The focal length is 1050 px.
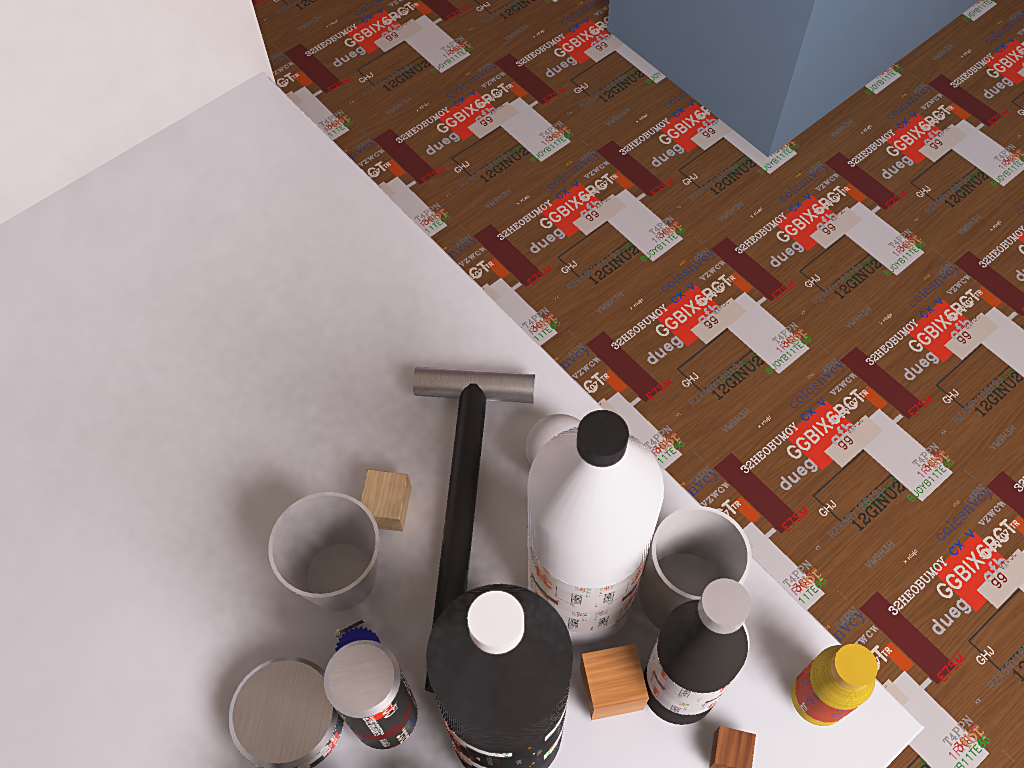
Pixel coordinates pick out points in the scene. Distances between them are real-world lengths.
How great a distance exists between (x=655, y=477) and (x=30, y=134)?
734 millimetres

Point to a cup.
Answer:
(326,550)

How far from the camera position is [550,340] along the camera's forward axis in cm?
186.6

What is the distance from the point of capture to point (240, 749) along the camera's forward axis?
0.796 m

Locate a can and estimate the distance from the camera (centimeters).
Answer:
(284, 715), 80.5 centimeters

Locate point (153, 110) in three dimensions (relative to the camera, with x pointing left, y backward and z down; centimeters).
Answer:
(37.9, -110.9, -28.9)

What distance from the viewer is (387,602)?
0.882 meters

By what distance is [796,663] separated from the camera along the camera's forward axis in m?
0.853

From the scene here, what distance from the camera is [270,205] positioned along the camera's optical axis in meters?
1.084

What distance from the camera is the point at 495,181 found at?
80.25 inches

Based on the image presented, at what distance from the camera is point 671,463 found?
174.9 cm

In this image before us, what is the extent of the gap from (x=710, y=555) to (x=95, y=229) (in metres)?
0.692

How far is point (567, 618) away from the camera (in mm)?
800

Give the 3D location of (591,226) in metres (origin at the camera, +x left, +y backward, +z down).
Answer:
(-0.150, -1.984, -0.298)

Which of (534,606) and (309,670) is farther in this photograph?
(309,670)

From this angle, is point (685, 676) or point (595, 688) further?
point (595, 688)

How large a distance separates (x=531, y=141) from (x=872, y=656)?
1.513m

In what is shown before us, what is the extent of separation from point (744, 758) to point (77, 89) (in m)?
0.862

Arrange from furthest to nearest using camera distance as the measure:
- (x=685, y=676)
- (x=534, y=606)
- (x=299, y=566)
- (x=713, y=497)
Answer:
1. (x=713, y=497)
2. (x=299, y=566)
3. (x=685, y=676)
4. (x=534, y=606)
